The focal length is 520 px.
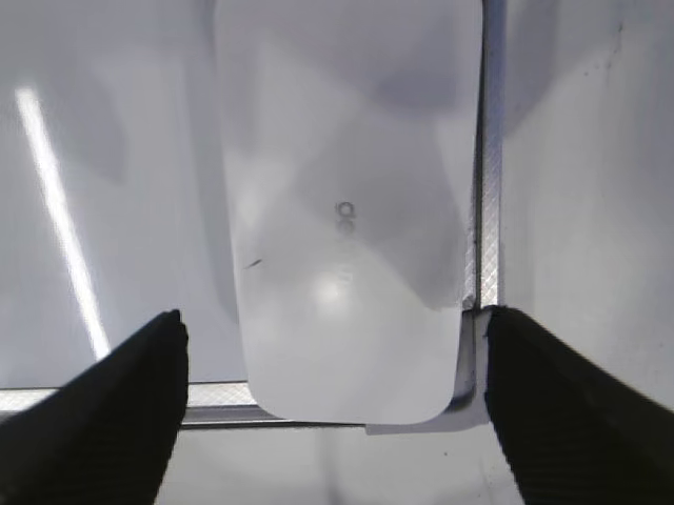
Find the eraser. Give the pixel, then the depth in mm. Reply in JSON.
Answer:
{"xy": [348, 210], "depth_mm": 137}

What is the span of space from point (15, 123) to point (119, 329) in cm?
8.0

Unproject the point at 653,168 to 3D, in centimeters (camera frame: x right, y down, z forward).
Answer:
(10.1, -2.1, 16.8)

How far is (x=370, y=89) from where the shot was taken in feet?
0.420

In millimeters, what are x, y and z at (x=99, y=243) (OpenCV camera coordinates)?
(-84, 4, 182)

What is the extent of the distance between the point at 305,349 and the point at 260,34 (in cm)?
8.9

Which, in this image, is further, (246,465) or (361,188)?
(246,465)

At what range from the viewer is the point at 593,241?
178 mm

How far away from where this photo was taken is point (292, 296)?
0.148 meters

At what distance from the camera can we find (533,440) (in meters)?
0.095

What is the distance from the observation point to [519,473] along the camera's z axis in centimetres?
10.3

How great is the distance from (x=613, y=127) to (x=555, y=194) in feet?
0.086

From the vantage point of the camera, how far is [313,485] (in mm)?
228

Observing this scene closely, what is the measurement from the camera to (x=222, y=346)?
0.195m

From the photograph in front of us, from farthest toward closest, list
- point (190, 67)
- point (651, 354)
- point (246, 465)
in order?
point (246, 465) > point (651, 354) > point (190, 67)

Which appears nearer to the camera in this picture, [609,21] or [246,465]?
[609,21]

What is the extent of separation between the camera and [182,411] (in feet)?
0.385

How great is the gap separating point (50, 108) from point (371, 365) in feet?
0.425
